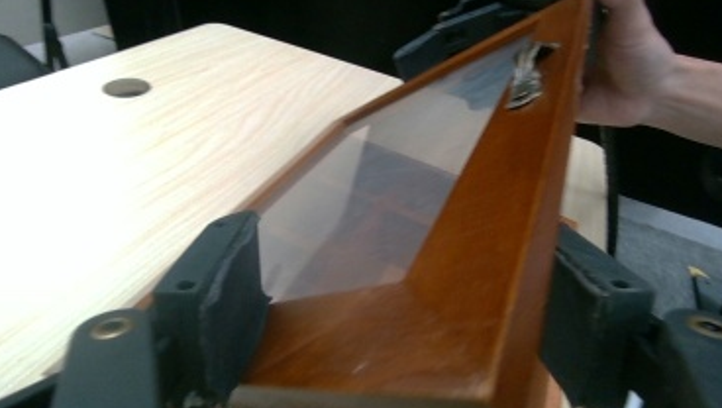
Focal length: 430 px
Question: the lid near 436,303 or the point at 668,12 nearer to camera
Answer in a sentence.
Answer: Measured from the camera, the closer of the lid near 436,303 and the point at 668,12 is the lid near 436,303.

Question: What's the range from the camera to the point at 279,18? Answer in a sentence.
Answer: The photo places the point at 279,18 at a depth of 51.0 inches.

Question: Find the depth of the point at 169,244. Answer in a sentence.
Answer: In camera coordinates, the point at 169,244 has a depth of 12.0 inches.

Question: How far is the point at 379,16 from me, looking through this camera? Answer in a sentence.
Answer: The camera is separated from the point at 379,16 by 46.1 inches.

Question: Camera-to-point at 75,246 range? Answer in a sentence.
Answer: The camera's distance to the point at 75,246 comes out to 11.4 inches.

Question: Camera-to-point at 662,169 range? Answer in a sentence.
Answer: Seen from the camera, the point at 662,169 lies at a depth of 53.0 inches.

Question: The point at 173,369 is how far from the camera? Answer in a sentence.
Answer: The distance between the lens and the point at 173,369 is 2.7 inches.

